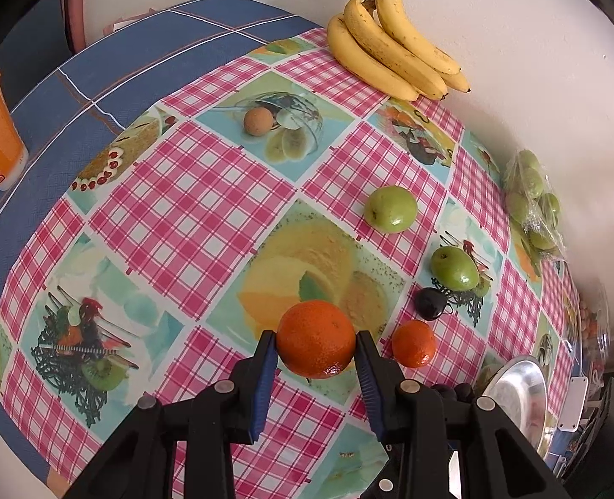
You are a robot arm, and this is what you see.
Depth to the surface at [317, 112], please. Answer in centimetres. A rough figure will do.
24
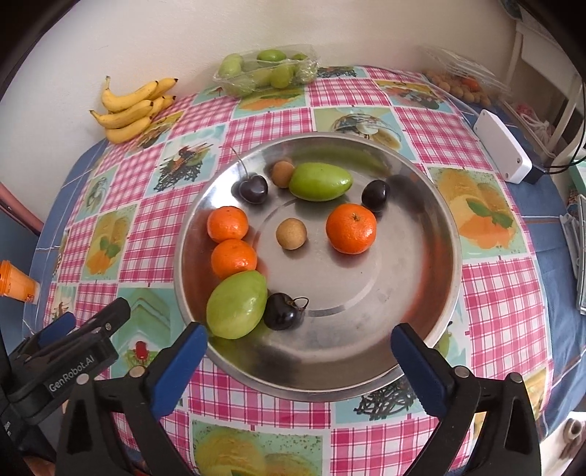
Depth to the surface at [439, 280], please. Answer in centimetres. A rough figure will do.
15
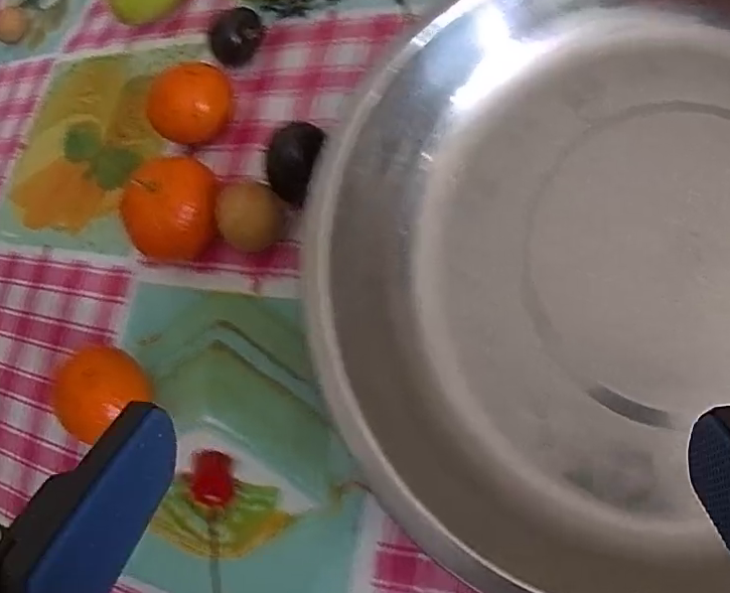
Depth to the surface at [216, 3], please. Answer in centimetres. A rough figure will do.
29
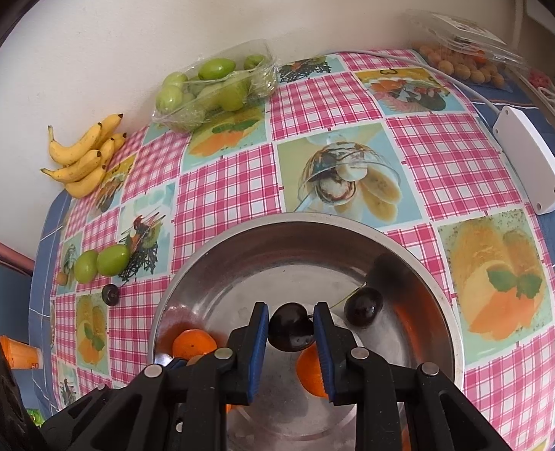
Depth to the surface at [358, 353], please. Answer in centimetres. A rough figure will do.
7
